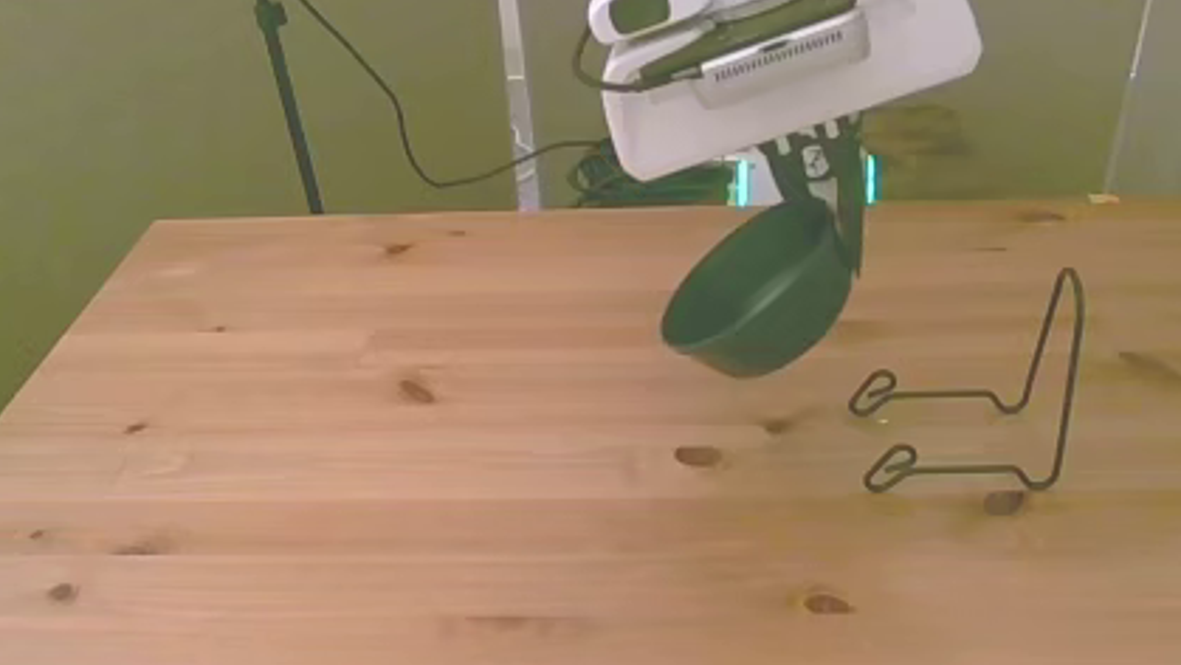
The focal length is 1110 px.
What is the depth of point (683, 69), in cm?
58.1
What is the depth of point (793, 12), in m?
0.553
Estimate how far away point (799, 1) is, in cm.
55.3
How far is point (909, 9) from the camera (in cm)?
56.1
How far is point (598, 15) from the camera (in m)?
0.556
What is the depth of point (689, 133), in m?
0.594
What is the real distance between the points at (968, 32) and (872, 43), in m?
0.048
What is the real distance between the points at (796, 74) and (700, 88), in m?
0.050
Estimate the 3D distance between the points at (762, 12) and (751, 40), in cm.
2.3
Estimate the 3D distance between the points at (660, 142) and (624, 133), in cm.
2.0
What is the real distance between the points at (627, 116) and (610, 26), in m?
0.052
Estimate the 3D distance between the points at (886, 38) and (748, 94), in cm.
7.5
